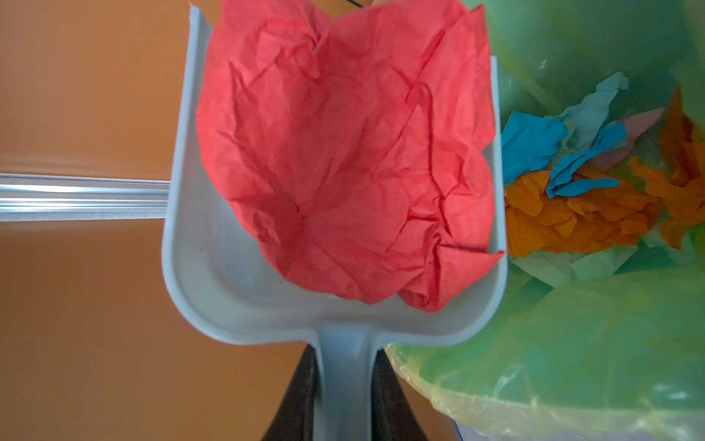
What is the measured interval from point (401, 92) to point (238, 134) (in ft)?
0.19

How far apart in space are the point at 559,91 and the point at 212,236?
31.9 centimetres

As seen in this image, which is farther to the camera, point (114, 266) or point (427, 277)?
point (114, 266)

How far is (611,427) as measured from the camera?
0.09 metres

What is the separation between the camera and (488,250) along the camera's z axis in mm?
94

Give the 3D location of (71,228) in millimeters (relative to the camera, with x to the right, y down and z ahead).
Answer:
(-409, 18, 371)

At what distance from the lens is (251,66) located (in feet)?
0.27

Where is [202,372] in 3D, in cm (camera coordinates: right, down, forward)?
(-19.8, 20.6, 34.8)

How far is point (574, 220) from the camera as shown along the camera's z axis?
0.744ft

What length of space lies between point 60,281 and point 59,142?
176 millimetres

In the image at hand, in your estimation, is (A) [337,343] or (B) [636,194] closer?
(A) [337,343]

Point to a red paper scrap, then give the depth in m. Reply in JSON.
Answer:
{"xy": [344, 153], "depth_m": 0.090}

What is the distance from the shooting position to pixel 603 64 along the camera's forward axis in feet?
0.69

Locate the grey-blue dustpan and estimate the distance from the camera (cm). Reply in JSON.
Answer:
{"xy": [205, 275], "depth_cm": 9.6}

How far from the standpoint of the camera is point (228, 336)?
76mm

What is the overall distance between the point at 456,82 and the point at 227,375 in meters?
0.43

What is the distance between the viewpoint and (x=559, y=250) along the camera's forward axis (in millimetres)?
236

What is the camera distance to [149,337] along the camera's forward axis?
34.3 cm

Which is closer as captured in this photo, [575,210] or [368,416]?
[368,416]
